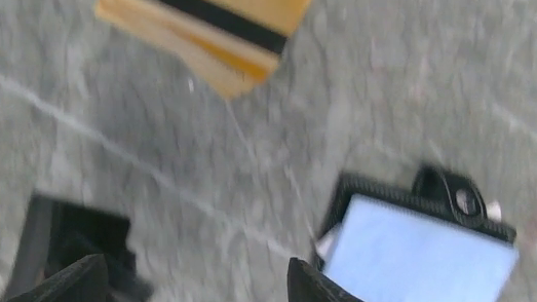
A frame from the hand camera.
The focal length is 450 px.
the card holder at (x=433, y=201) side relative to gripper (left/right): Right.
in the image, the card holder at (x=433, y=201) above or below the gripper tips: Above.
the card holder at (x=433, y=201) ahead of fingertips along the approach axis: 7.7 cm.
